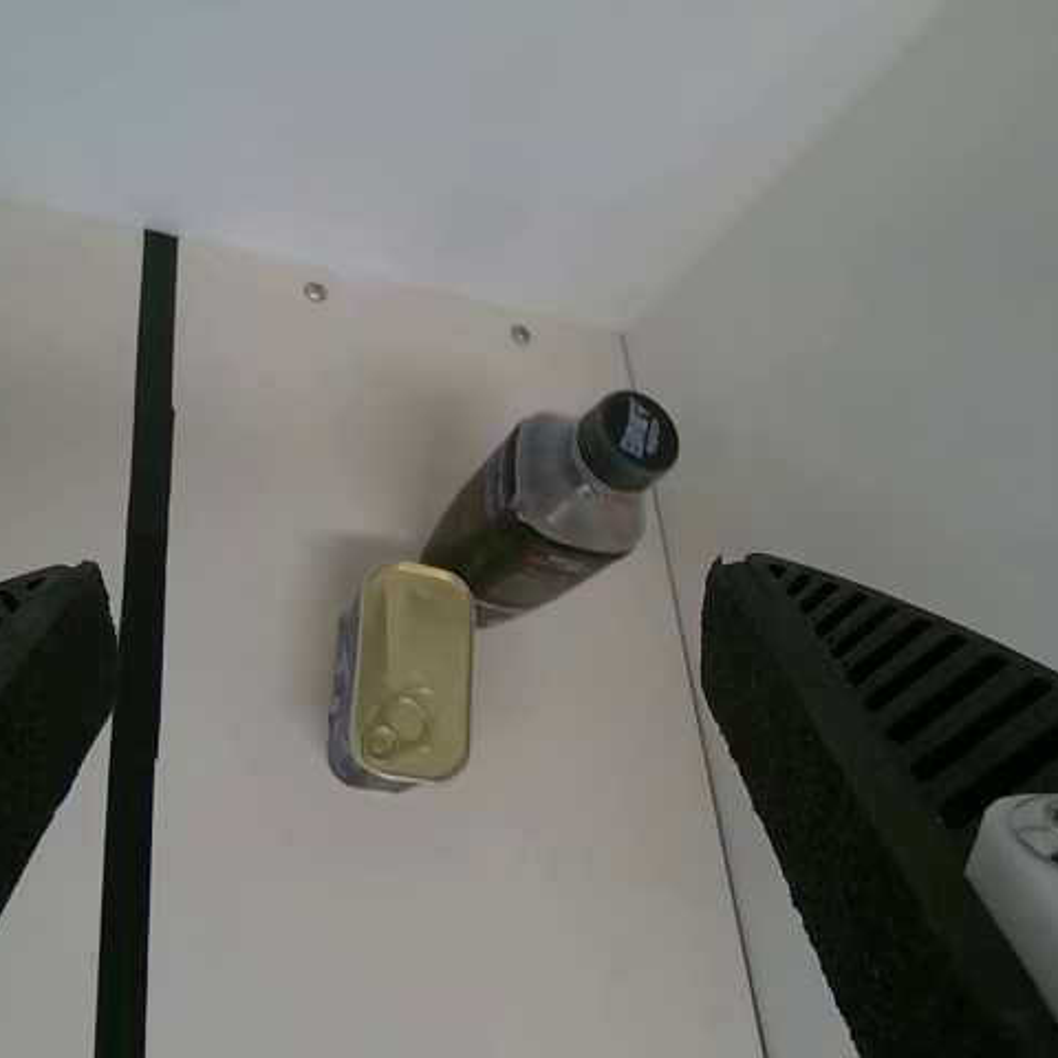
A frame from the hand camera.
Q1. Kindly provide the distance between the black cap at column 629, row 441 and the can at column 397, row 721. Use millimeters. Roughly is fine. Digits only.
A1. 157

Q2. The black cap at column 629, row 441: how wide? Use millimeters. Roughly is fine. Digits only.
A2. 38

